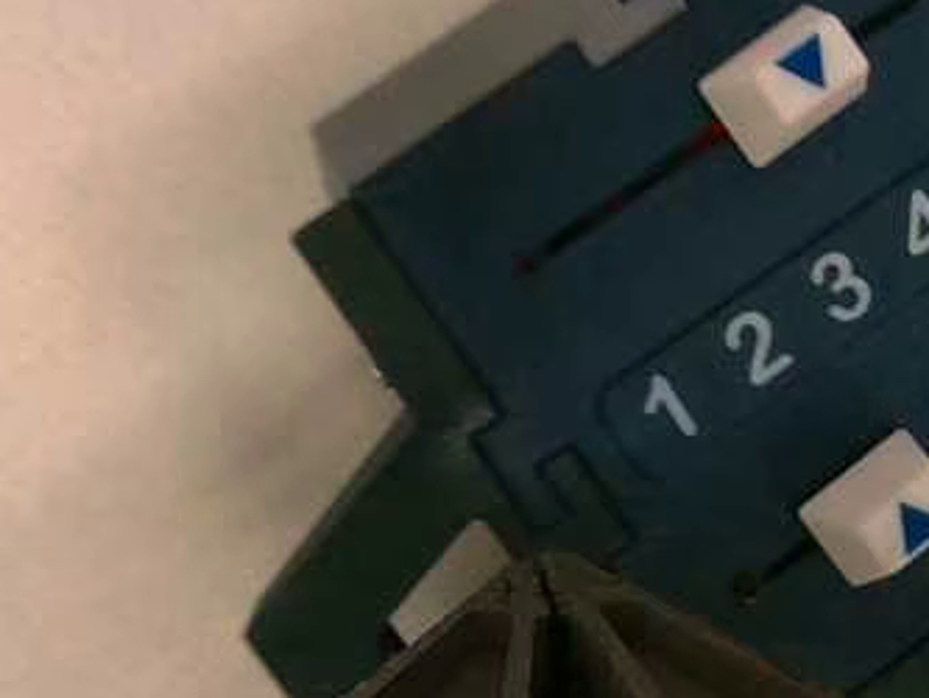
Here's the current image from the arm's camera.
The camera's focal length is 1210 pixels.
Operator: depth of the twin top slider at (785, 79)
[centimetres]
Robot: I'd say 15.3 cm.
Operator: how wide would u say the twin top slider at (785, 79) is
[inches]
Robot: Looks like 0.7 in.
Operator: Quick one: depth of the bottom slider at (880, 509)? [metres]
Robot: It's roughly 0.157 m from the lens.
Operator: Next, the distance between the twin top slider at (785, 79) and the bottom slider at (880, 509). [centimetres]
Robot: Somewhere around 5.7 cm.
